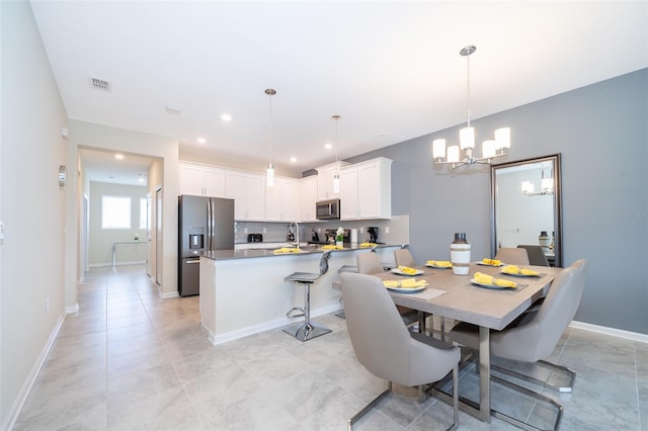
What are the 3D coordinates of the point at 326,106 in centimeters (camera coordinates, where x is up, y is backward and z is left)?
(138, -353, -3)

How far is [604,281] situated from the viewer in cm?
297

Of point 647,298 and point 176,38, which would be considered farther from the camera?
point 647,298

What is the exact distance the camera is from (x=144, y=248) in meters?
9.25

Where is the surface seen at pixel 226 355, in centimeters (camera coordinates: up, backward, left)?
(-129, -255, 90)

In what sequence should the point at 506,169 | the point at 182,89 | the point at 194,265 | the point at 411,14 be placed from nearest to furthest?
the point at 411,14 → the point at 182,89 → the point at 506,169 → the point at 194,265

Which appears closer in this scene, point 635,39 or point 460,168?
point 635,39

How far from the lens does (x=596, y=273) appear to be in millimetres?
3010

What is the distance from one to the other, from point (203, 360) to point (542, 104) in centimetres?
468

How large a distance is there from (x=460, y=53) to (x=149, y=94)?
329cm

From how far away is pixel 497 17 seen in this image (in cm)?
208

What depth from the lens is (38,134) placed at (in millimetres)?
2277

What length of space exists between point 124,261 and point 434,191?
963 centimetres

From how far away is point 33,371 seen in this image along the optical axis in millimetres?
2125

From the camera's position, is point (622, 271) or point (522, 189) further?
point (522, 189)

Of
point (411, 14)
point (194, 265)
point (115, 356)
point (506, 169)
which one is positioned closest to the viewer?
point (411, 14)

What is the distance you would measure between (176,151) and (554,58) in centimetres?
512

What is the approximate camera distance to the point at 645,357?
7.98ft

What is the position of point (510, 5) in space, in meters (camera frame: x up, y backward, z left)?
(1.49, -1.97, -1.33)

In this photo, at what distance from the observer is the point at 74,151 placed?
3.86 meters

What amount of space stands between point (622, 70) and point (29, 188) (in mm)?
5374

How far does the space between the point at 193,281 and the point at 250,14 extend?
410cm

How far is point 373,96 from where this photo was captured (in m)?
3.28
